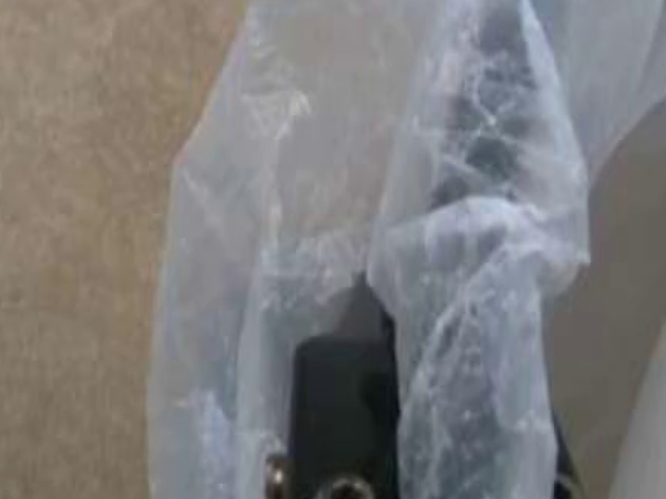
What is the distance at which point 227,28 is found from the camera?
648 mm

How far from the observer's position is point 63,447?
438mm

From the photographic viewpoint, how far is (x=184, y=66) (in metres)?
0.616

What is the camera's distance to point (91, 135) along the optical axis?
562mm

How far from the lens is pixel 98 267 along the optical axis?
0.506 m

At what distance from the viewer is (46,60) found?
0.593 meters

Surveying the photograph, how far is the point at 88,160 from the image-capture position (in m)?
0.550

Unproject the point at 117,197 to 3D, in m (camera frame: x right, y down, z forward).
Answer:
(-0.154, -0.028, 0.538)

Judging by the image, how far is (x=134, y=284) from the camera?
0.504m

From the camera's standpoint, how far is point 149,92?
0.593 meters
